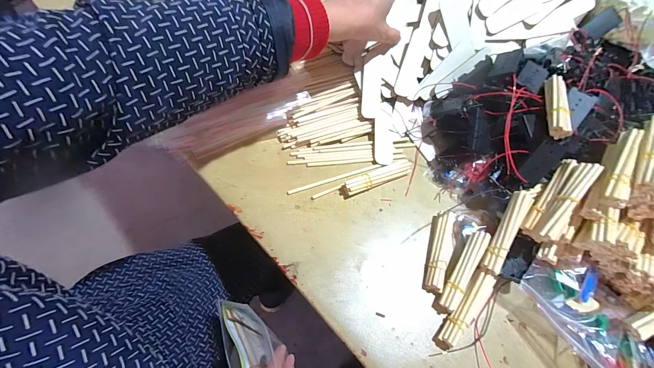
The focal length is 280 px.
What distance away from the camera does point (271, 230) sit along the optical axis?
1.193 ft

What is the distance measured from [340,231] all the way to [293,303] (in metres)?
0.802

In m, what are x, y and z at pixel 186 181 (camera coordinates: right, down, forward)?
(-0.599, -0.012, 1.203)

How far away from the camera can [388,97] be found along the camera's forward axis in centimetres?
44.9

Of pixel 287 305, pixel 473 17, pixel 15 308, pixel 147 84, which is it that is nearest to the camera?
pixel 15 308

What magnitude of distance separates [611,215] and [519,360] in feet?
0.604

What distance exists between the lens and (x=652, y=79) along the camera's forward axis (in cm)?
43.4

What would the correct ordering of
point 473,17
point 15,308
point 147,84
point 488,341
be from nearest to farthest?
point 15,308, point 147,84, point 488,341, point 473,17

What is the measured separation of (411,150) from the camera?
0.436 meters

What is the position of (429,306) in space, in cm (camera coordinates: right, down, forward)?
(12.1, 14.5, 33.2)

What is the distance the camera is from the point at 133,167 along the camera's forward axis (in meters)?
1.149

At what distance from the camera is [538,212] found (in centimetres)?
32.9

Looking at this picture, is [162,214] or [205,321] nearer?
[205,321]

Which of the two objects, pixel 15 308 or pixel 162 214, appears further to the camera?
pixel 162 214

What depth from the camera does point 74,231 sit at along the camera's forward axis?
1.026 metres

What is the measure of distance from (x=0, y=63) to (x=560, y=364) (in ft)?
1.805

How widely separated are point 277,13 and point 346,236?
26.7 cm

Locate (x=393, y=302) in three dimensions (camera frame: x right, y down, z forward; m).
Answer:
(0.078, 0.140, 0.333)

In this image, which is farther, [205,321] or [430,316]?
[205,321]

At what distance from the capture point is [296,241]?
14.14 inches

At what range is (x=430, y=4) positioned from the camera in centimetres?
43.8

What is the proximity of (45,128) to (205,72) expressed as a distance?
0.411 feet

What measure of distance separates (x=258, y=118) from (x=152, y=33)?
0.177 metres
